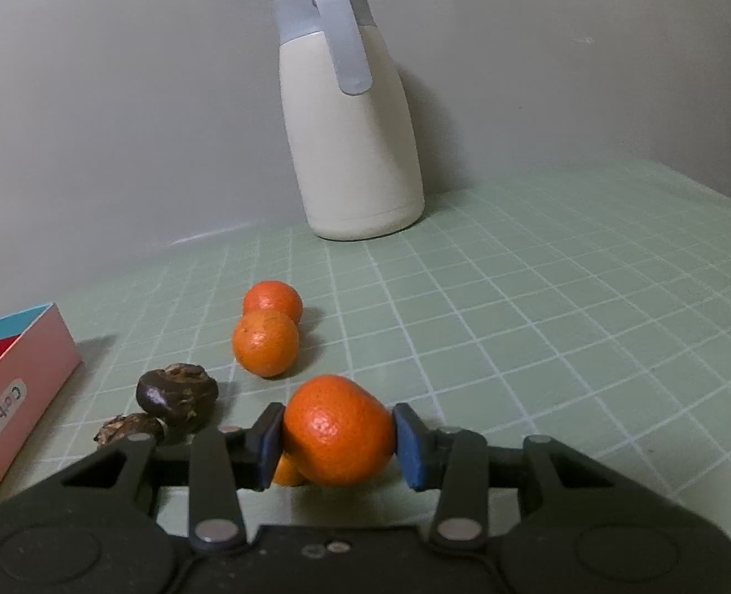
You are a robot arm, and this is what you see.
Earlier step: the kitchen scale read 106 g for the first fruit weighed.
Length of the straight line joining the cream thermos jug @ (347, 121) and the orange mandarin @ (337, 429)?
Close to 31.9 cm.
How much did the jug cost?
The photo doesn't show a price for the jug, so I can't tell.
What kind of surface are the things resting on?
They are on a green surface marked with a grid of pale lines.
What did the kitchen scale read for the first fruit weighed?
The scale read 106 g for the first fruit.
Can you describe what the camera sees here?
A dark gripper is in the foreground with an orange citrus fruit between its fingers, above a green surface with a grid of pale lines. More orange fruits and some dark brown, roundish items lie beyond it, with part of a pink box at the left. A cream jug with a grey handle stands at the back near a plain grey wall.
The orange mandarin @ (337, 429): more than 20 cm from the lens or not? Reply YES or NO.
NO
